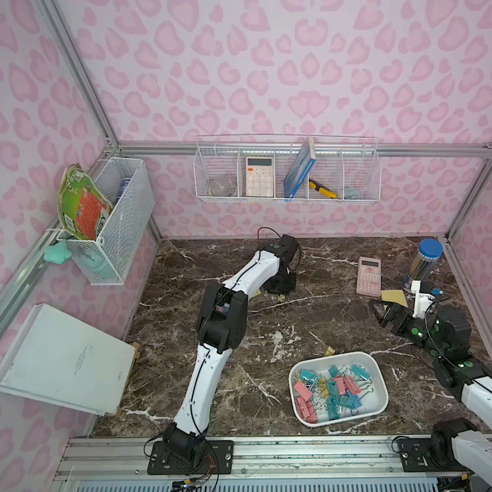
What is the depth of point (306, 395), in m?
0.809
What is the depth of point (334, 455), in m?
0.762
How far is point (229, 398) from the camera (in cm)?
84.4
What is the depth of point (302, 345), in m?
0.939
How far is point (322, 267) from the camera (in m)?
1.138
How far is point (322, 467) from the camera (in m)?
0.736
